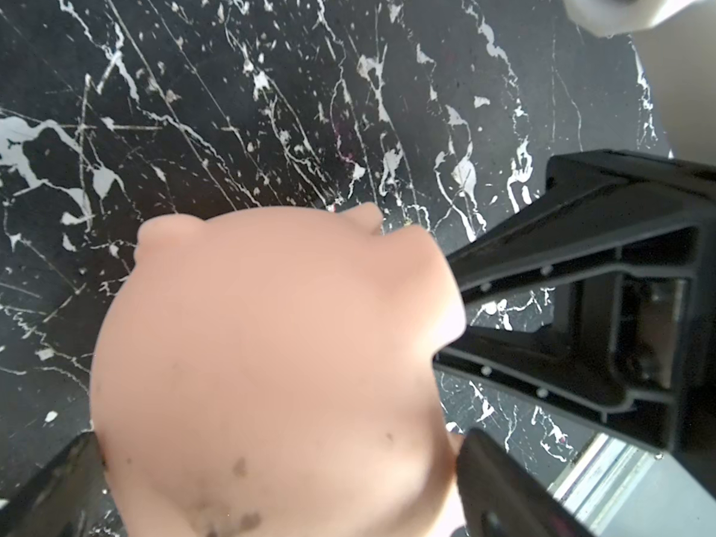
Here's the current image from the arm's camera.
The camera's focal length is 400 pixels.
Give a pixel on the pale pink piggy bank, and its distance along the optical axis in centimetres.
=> (270, 359), 8.4 centimetres
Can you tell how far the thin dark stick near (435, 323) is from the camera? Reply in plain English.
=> There isn't a thin dark stick in this view.
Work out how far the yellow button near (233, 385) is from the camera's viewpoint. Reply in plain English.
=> I can't answer that: there isn't a yellow button in the photo.
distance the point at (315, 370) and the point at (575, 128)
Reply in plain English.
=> ~23.6 centimetres
